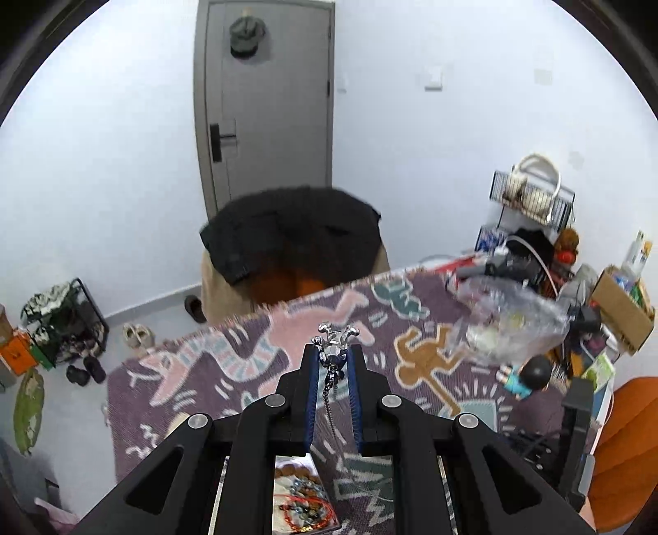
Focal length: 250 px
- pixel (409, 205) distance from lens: 1172 millimeters
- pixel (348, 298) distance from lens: 512 millimeters
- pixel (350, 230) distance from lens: 653 millimeters
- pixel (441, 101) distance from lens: 770 millimeters
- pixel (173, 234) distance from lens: 1356 millimeters
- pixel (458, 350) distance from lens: 396 millimeters
